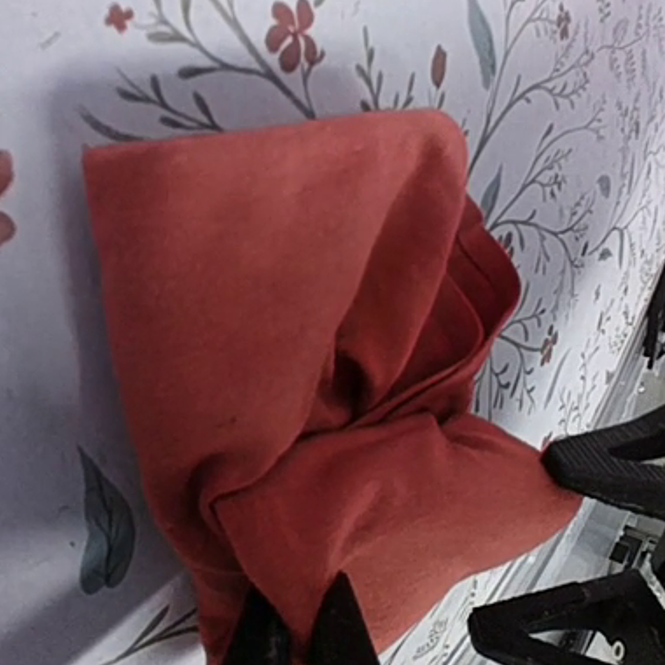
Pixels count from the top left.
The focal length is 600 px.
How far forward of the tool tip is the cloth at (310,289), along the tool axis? Approx. 1.6 centimeters.
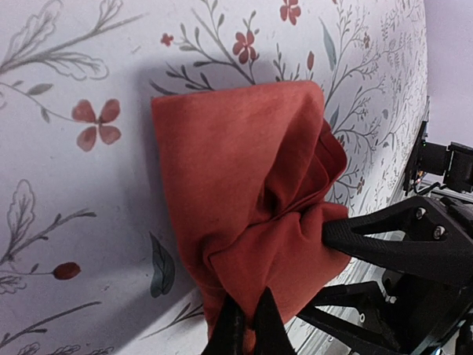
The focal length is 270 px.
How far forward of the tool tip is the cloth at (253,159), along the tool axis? Approx. 1.6 centimeters.
